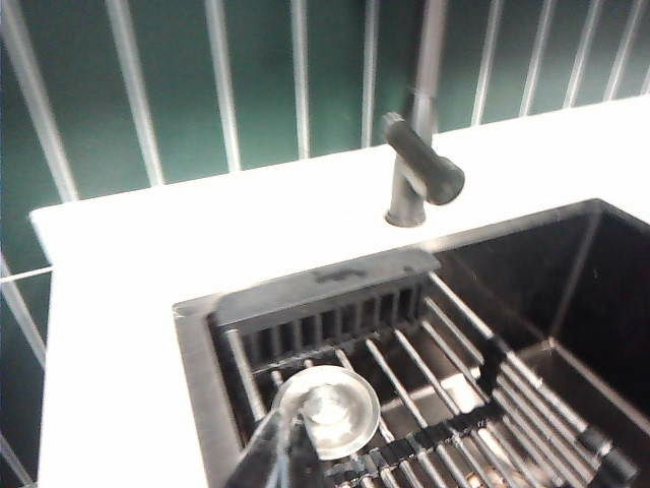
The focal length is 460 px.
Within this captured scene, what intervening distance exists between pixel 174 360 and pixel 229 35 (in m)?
0.286

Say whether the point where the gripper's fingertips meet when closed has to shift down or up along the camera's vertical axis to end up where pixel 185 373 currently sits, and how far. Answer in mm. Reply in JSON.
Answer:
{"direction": "down", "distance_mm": 54}

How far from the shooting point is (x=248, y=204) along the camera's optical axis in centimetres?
50.1

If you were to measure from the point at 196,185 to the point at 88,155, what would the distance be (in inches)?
3.90

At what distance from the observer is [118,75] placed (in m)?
0.397

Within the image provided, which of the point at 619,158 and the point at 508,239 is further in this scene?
the point at 619,158

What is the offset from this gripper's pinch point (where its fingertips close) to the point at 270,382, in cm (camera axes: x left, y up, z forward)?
(4.8, -8.7, 32.3)

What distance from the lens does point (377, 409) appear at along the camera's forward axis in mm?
372

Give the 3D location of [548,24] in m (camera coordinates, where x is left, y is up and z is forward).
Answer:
(-0.258, 0.264, 0.555)

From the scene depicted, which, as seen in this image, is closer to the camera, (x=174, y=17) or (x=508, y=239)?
(x=174, y=17)

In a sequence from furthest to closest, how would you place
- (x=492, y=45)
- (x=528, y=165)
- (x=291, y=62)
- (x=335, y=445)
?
(x=528, y=165) > (x=492, y=45) > (x=291, y=62) > (x=335, y=445)

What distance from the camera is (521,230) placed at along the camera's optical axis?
1.620ft

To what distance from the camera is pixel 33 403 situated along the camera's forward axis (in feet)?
1.684

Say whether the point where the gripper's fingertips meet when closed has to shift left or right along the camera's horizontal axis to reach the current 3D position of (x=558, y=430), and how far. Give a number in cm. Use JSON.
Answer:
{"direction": "right", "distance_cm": 16.5}

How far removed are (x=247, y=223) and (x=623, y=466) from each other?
0.389m

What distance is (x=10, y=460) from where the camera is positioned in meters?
0.538

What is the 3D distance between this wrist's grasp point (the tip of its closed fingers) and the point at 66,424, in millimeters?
274

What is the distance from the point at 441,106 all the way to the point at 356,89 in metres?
0.121

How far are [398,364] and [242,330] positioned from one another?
0.155 metres

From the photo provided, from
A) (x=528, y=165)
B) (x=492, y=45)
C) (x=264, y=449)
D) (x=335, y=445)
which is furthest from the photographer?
(x=528, y=165)

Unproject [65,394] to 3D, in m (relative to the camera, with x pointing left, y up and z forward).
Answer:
(0.185, -0.103, 0.320)

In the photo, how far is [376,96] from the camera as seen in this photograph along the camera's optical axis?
506mm

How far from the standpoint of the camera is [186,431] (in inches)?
11.57

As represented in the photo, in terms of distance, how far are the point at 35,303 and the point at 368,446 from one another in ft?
1.159

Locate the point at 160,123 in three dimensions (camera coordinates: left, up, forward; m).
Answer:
(0.161, 0.113, 0.431)

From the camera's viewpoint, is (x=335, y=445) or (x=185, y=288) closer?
(x=335, y=445)

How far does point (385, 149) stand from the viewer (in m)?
0.543
